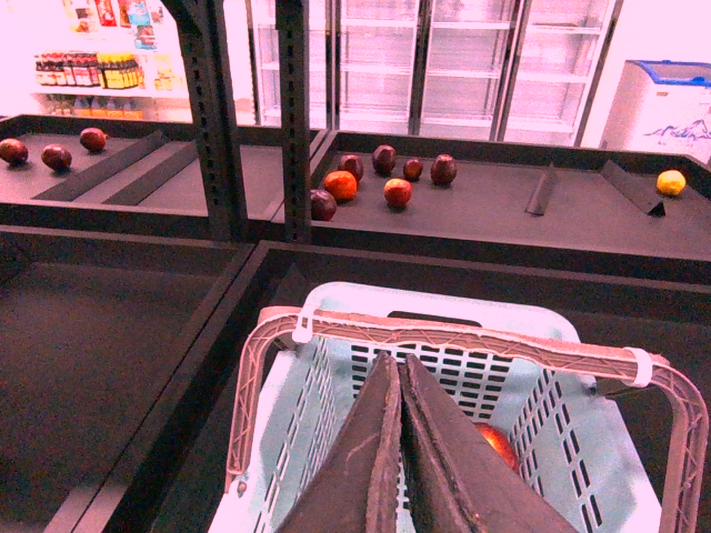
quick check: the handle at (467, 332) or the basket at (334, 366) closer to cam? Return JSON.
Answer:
{"answer": "handle"}
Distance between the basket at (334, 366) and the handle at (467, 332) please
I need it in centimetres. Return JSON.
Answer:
{"answer_cm": 30.1}
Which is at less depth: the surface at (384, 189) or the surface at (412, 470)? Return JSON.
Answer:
{"answer": "surface at (412, 470)"}
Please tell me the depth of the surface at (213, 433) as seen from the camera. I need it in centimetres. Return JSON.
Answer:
{"answer_cm": 55.0}
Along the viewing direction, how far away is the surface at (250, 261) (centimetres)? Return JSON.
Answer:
{"answer_cm": 78.7}
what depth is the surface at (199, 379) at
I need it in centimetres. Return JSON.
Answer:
{"answer_cm": 56.8}
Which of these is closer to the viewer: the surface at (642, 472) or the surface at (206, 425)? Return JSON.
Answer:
{"answer": "surface at (642, 472)"}
